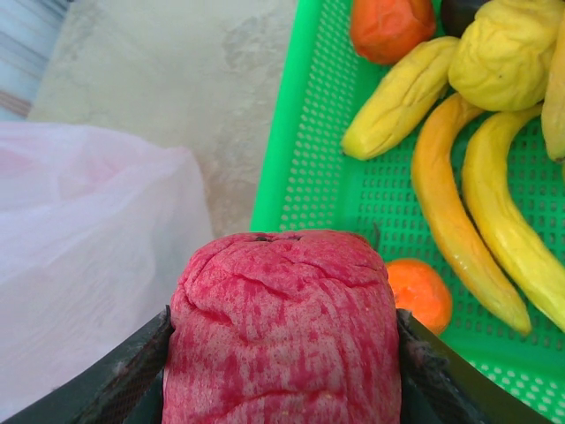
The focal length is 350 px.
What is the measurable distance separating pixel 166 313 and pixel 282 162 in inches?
7.26

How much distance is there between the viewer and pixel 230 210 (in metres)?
0.38

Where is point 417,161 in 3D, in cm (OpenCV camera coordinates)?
(10.6, -3.8, 26.9)

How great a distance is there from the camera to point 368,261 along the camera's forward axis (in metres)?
0.09

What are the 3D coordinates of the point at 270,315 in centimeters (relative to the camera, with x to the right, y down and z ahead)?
(-0.2, 2.3, 7.5)

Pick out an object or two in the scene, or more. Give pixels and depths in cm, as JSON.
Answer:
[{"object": "bananas", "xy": [459, 221], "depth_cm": 24.4}, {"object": "dragon fruit", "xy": [282, 291], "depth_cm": 7.8}, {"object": "tray", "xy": [284, 150], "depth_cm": 25.9}]

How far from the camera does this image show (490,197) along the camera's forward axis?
0.778ft

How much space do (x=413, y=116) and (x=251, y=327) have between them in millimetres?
255

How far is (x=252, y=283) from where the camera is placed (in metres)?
0.08

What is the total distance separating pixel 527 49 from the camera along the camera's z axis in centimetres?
21.3

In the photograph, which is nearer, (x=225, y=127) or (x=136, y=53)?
(x=225, y=127)

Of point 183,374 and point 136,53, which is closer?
point 183,374

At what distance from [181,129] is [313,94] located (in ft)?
0.77

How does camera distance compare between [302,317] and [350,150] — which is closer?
[302,317]

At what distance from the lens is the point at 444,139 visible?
0.864ft

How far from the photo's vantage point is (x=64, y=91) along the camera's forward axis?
0.62 metres

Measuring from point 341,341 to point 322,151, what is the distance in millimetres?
237

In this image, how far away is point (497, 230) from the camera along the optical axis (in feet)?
0.76
